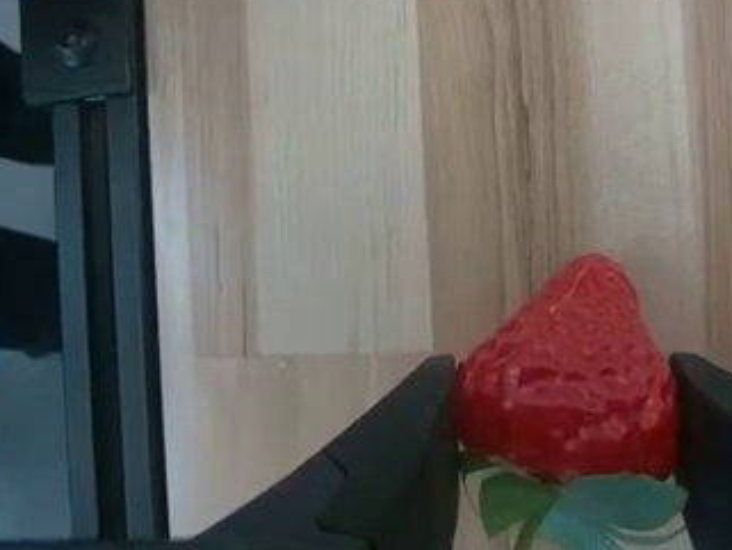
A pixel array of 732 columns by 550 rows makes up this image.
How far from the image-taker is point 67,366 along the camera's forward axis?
15.2 cm

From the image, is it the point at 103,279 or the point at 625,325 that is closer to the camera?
the point at 625,325

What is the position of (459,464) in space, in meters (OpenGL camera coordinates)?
(0.012, -0.024, -0.096)

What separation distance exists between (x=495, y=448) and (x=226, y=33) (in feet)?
0.30

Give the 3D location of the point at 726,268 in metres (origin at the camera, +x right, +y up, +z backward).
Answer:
(0.055, 0.001, -0.105)

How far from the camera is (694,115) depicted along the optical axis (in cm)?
10.7

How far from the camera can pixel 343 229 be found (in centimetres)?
13.1

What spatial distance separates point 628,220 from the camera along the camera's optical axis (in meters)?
0.11

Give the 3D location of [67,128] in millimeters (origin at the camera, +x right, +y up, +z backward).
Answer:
(-56, 28, -152)

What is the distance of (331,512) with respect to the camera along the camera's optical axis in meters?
0.06

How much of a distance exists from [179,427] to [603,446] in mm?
87

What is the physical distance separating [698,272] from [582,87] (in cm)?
3.4

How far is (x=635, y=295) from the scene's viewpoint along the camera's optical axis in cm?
10.3

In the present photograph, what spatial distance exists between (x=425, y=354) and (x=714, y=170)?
5.5 centimetres

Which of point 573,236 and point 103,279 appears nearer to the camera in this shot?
point 573,236

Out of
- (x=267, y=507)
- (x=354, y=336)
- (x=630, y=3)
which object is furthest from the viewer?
(x=354, y=336)

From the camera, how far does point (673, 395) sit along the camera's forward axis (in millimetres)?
89

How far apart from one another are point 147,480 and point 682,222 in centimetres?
10.7

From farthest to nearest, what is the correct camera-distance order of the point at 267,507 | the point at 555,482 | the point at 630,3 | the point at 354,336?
the point at 354,336 > the point at 630,3 > the point at 555,482 > the point at 267,507

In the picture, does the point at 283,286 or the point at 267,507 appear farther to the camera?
the point at 283,286

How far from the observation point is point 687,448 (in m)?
0.09

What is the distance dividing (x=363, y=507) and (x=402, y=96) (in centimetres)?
8.0

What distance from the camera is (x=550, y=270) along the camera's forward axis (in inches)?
4.58
